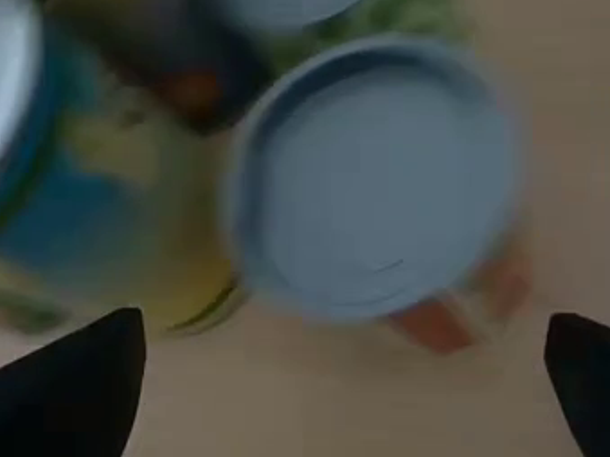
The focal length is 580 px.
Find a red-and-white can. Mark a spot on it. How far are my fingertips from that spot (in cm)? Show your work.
Where the fingertips would meet: pixel (360, 345), depth ≈ 11.0 cm
Red-and-white can: pixel (375, 175), depth ≈ 12.6 cm
Forward = object depth − fingertip depth = 12.6 − 11.0 = 1.6 cm
Right of the fingertips ≈ 0.5 cm
Down from the fingertips ≈ -3.4 cm
Straight-line distance = √(forward² + right² + down²) = √(1.6² + 0.5² + (-3.4)²) = 3.8 cm
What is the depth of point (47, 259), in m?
0.131
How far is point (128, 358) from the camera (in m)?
0.098
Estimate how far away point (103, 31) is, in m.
0.163
